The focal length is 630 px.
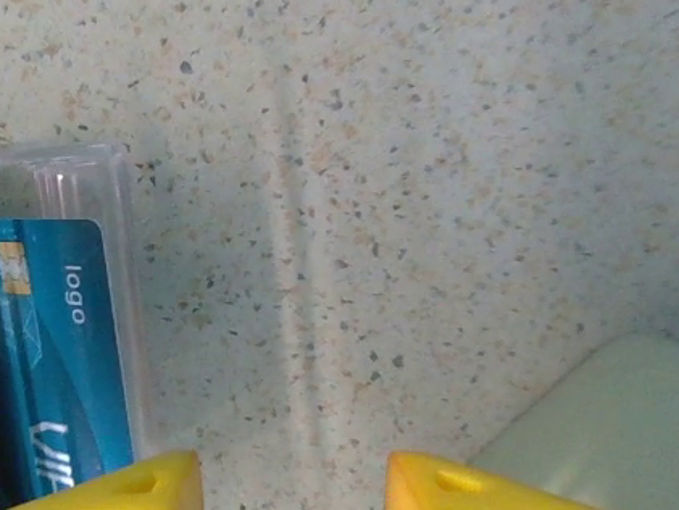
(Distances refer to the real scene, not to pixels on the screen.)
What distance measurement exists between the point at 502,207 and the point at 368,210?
0.046m

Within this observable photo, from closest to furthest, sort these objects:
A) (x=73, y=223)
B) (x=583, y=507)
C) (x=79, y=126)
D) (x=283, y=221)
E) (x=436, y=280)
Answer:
(x=583, y=507) < (x=73, y=223) < (x=79, y=126) < (x=283, y=221) < (x=436, y=280)

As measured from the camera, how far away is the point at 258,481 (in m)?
0.194

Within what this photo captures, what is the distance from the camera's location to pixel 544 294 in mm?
219

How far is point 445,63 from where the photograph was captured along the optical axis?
7.57 inches

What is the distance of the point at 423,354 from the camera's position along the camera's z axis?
20.7 centimetres

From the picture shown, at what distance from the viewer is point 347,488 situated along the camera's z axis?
8.09 inches

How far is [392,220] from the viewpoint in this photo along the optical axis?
0.195 m

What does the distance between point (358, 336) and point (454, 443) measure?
0.054 meters

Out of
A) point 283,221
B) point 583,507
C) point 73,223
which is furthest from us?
point 283,221

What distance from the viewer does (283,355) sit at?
190mm

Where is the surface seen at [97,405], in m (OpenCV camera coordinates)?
(-0.048, 0.030, 0.121)

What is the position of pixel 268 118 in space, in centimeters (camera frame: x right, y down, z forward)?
(-2.0, -3.8, 17.6)

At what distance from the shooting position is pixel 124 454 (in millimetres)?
121

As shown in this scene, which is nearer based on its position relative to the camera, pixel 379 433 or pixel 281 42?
pixel 281 42

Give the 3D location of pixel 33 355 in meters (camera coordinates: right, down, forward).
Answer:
(-0.063, 0.021, 0.124)

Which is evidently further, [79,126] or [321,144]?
[321,144]

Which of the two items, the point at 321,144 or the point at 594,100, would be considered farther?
the point at 594,100

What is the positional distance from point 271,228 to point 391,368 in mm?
61

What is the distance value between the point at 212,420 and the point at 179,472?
10.8 cm

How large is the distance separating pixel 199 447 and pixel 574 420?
0.121 metres

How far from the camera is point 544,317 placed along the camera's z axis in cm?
22.1

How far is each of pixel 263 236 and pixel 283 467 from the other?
0.240ft
